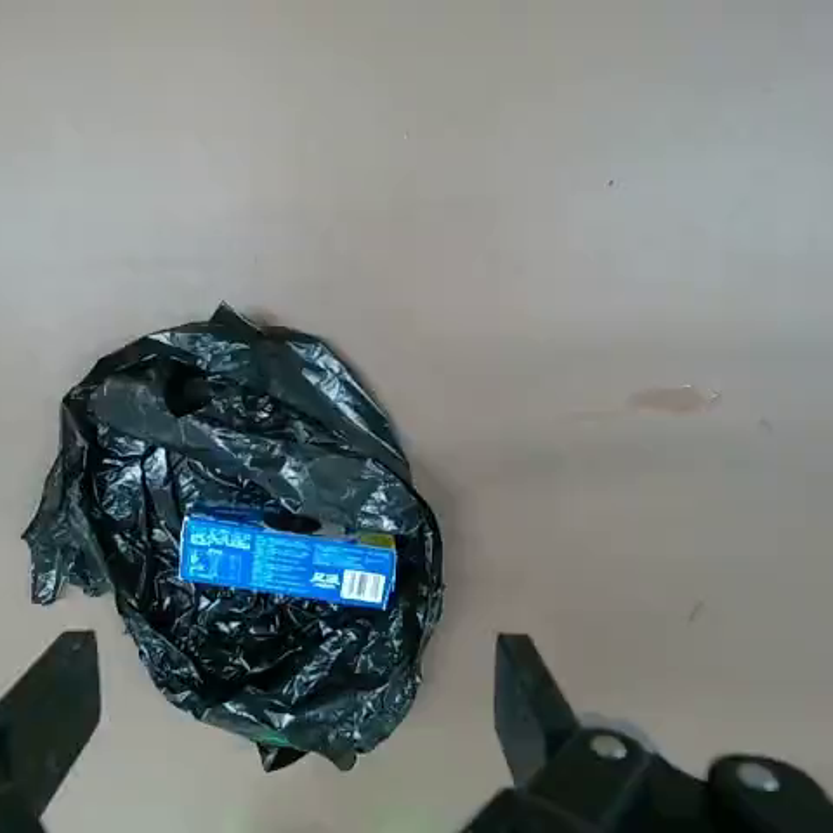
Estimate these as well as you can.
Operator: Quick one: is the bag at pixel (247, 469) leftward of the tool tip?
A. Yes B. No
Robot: A.
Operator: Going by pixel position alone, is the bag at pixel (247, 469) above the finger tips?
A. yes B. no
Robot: A.
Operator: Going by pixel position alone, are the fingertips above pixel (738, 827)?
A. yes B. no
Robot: A.
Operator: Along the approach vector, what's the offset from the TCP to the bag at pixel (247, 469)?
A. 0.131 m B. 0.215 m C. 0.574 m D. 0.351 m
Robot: D.
